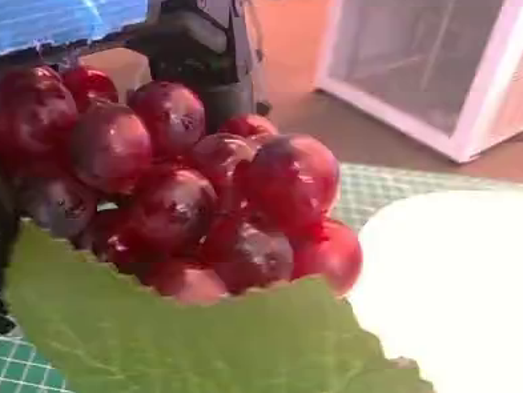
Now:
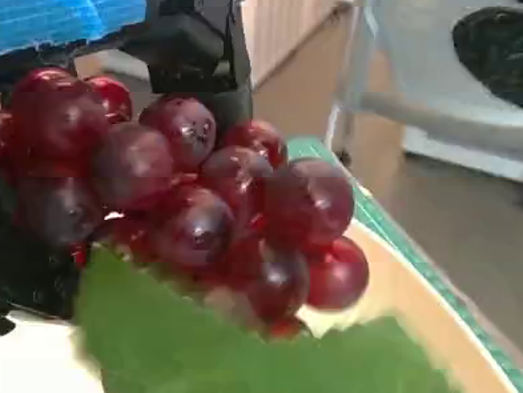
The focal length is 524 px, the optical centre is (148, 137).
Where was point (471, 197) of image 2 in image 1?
out of view
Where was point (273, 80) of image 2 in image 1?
[508, 150]
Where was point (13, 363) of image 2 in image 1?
[387, 316]
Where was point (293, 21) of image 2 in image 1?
out of view
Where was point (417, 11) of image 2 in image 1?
out of view
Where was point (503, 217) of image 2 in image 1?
out of view
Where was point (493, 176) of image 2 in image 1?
out of view
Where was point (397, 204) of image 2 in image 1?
out of view
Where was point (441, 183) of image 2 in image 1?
out of view
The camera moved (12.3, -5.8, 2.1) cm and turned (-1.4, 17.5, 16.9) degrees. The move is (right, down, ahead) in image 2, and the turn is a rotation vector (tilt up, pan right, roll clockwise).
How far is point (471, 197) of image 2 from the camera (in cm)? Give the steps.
Same point in image 1: out of view, so can't triangulate
Depth by eye ≈ 154.0 cm
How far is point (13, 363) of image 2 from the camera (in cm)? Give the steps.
Same point in image 1: (387, 316)
Lens distortion: small
With the camera's turn undone = (387, 316) rotated by (1.4, -17.5, -16.9) degrees = (248, 239)
Parallax in x = 248 − 13 = 235 px
Pixels from centre = 248 − 148 = 100 px
Depth = (focal length × move right − pixels from centre × move ahead) ÷ parallax = (524 × 12.3 − 100 × 2.1) ÷ 235 = (6445.2 − 210) ÷ 235 = 6235.2 ÷ 235 = 26.5 cm
